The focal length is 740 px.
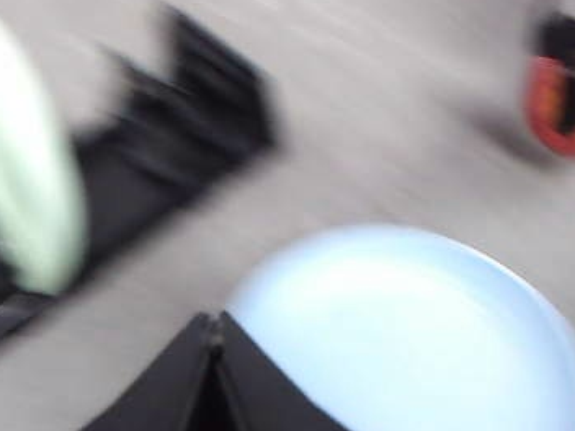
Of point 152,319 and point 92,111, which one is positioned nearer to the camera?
point 152,319

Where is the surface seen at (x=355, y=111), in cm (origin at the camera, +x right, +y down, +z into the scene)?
(5.3, -8.1, 58.5)

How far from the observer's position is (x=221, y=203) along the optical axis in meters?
0.547

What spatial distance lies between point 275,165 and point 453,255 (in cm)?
15.0

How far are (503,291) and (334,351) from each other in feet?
0.363

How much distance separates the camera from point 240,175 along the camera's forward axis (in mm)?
554

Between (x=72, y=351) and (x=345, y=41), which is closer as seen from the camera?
(x=72, y=351)

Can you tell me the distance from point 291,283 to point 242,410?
38.4cm

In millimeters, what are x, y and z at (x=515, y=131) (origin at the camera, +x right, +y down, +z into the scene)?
(163, -61, 555)

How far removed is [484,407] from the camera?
1.437 feet

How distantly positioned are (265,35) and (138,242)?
0.239 meters

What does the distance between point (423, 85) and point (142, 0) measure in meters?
0.289

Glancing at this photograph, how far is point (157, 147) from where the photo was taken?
0.557 meters

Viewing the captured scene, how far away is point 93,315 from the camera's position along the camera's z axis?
50.1 centimetres

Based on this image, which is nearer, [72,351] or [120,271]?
[72,351]

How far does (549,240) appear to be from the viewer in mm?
498

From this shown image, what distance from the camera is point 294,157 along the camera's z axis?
0.565 metres

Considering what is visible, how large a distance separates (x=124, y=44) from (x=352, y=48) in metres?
0.208

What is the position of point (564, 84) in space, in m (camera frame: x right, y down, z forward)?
(0.157, -0.076, 0.442)

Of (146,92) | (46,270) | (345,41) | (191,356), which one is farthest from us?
(345,41)

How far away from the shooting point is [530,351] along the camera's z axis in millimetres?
455

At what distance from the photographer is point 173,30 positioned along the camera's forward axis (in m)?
0.551

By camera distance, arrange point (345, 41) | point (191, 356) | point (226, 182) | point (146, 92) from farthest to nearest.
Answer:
1. point (345, 41)
2. point (146, 92)
3. point (226, 182)
4. point (191, 356)
